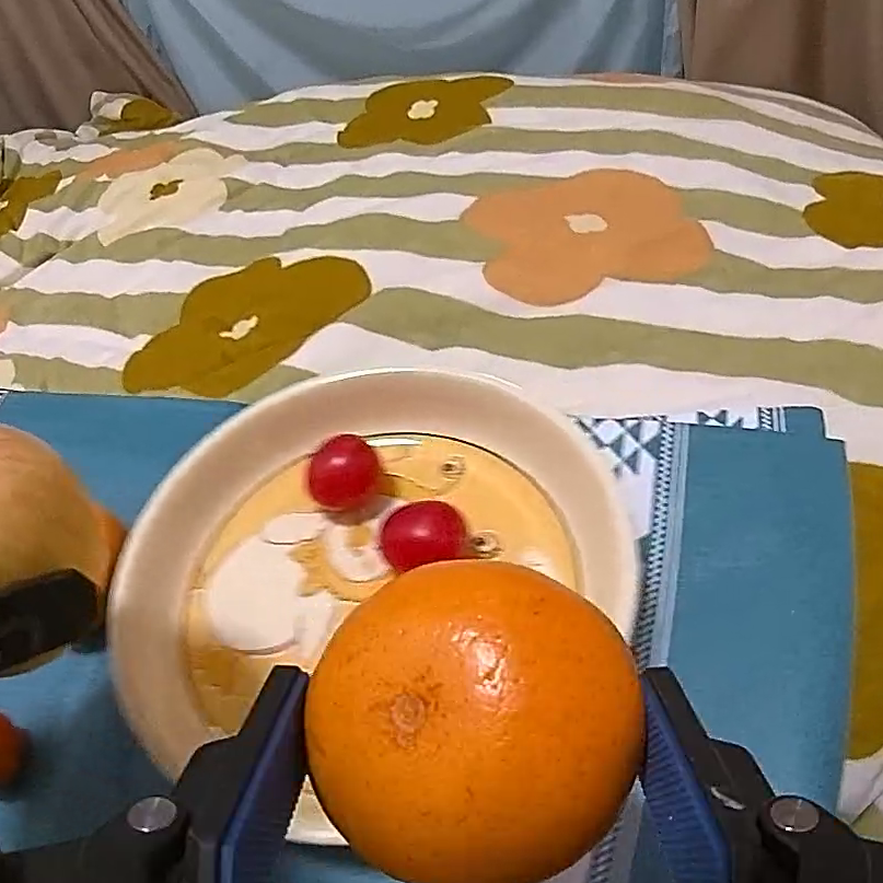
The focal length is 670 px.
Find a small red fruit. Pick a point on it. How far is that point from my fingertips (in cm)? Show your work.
Where the fingertips would meet: at (474, 698), depth ≈ 12.9 cm
Small red fruit: at (420, 533), depth ≈ 24.5 cm
Forward = object depth - fingertip depth = 24.5 - 12.9 = 11.6 cm
Right of the fingertips ≈ -1.9 cm
Down from the fingertips ≈ -2.9 cm
Total distance = √(forward² + right² + down²) = √(11.6² + (-1.9)² + (-2.9)²) = 12.1 cm
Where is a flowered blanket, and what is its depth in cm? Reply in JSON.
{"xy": [603, 242], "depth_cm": 69.0}
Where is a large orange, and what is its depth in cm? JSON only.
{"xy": [475, 701], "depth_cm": 9.1}
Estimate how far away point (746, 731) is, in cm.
20.6
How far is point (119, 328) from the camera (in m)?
0.77
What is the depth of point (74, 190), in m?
0.98
